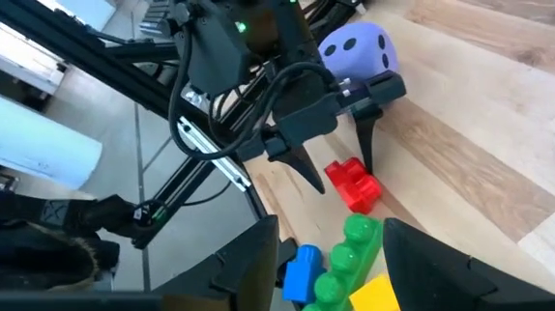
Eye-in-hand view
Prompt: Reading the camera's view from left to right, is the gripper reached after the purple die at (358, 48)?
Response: No

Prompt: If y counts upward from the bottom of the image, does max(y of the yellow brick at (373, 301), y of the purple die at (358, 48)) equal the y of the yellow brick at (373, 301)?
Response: No

